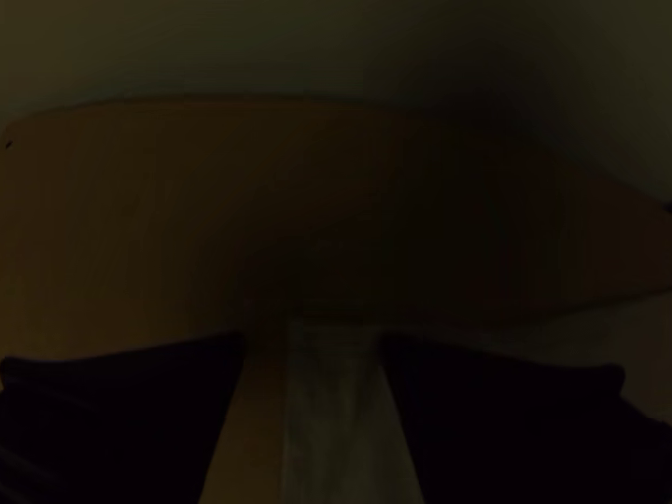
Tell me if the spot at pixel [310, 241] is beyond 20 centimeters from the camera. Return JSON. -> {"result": false}
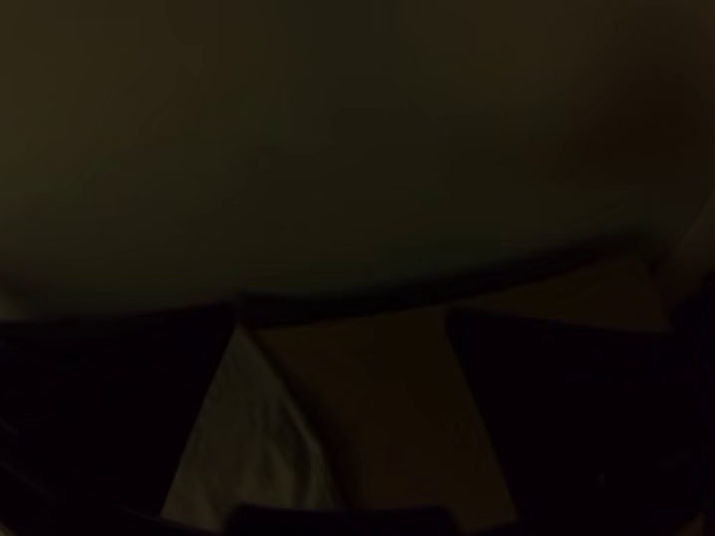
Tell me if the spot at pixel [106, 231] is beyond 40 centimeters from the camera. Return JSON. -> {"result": false}
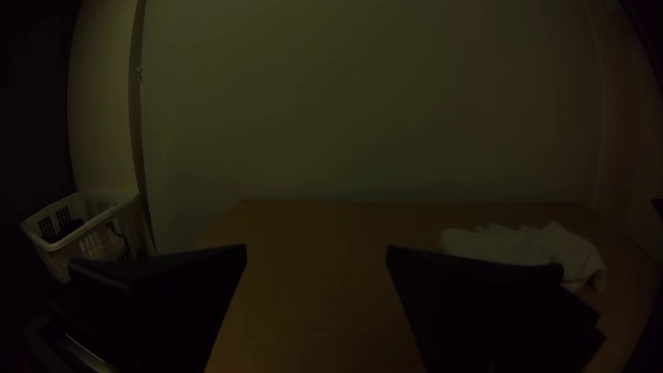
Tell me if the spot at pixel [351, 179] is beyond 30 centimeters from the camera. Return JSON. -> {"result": true}
